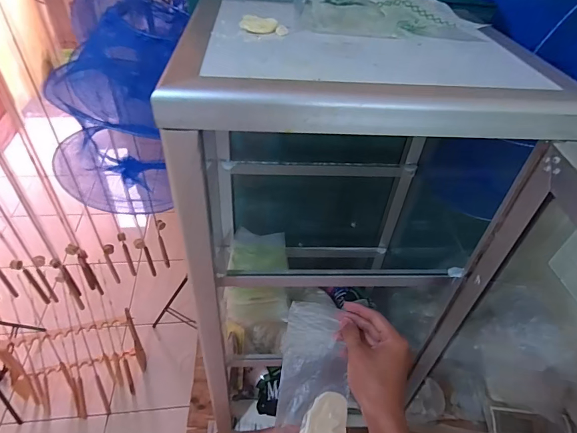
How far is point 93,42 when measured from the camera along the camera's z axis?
0.56m

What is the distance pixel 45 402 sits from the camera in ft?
4.66

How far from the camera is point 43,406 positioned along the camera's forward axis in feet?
4.66

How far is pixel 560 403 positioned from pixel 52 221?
53.48 inches

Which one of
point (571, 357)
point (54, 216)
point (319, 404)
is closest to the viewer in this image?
point (319, 404)

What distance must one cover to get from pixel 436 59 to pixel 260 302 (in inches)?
17.50

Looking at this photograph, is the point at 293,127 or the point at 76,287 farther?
the point at 76,287

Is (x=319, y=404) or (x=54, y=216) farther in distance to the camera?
(x=54, y=216)

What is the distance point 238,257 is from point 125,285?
0.92 m

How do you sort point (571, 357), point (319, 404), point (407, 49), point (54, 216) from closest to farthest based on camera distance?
point (407, 49) < point (319, 404) < point (571, 357) < point (54, 216)

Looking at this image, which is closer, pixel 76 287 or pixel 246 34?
pixel 246 34

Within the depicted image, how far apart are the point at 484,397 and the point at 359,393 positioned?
503 millimetres

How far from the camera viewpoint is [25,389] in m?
1.41

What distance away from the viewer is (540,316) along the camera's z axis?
79.2 centimetres

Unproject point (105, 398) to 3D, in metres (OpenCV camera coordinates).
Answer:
(-0.733, 0.729, 1.473)

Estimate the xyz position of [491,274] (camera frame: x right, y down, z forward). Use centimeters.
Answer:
(20.7, 5.9, 38.0)

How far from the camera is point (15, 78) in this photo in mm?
860

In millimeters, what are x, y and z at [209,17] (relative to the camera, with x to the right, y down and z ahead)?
(-85, -214, 402)

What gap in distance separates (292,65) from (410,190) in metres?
0.43

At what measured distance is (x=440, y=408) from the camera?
2.376 feet

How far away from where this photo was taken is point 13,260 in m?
1.12

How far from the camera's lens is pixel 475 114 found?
293mm

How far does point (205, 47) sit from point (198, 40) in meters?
0.02
